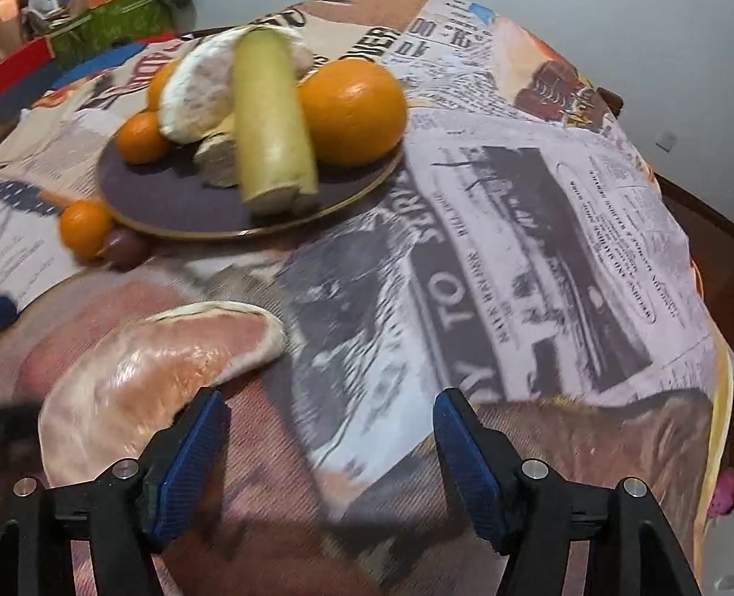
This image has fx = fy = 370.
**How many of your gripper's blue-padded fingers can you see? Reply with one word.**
Two

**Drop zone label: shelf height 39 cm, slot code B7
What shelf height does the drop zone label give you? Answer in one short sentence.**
The shelf height is 39 cm.

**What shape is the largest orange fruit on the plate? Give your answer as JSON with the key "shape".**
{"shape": "round"}

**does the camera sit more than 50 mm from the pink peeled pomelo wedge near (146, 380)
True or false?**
True.

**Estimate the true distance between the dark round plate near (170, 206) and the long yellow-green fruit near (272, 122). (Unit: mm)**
76 mm.

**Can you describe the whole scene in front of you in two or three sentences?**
A table is covered with a cloth printed like newspaper pages and pictures. A dark plate near the back holds orange citrus fruits, a pale wedge and a long yellow-green piece, while a pinkish peeled wedge lies on the cloth closer to my gripper. A pale wall with an outlet is visible behind the table on the right.

